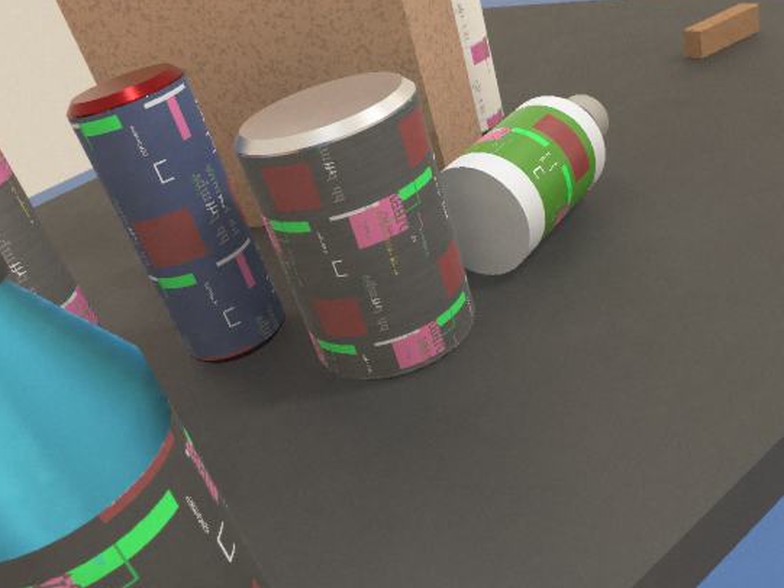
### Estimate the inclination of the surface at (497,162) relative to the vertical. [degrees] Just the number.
64

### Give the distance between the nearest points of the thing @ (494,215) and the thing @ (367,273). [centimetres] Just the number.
1.9

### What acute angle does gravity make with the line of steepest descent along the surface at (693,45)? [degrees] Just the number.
0

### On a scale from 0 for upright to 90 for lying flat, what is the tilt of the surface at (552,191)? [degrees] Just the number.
6

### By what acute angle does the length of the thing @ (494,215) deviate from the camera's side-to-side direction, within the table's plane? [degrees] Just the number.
53

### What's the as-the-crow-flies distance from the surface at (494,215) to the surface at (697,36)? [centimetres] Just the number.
29.4

